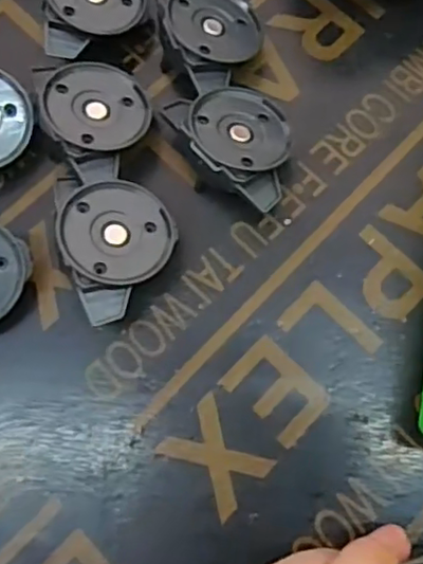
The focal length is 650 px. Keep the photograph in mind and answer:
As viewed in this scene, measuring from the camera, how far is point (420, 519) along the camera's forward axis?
23.5 cm

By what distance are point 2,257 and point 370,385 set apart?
14.7 cm

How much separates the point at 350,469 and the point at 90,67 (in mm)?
188

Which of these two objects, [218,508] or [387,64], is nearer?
[218,508]

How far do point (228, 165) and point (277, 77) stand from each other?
0.063m

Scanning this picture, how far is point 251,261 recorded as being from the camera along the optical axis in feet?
0.859

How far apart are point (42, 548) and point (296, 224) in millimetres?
150

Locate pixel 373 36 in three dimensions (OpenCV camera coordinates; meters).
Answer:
(0.074, -0.113, 0.283)

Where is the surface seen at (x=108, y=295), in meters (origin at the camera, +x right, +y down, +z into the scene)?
(-0.038, 0.004, 0.249)

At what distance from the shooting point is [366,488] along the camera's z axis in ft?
0.787

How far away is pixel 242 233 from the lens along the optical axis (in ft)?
0.869

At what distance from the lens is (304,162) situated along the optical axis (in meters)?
0.270

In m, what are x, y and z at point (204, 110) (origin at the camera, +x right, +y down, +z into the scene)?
(-0.003, -0.069, 0.255)

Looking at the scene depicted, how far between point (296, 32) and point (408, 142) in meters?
0.073

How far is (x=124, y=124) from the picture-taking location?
0.264 metres

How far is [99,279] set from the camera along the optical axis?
24.2cm

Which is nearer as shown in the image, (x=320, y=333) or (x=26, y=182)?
(x=320, y=333)

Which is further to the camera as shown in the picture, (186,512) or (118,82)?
(118,82)

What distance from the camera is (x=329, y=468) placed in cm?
24.3

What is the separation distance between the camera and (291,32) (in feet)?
0.937

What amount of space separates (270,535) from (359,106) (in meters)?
0.176
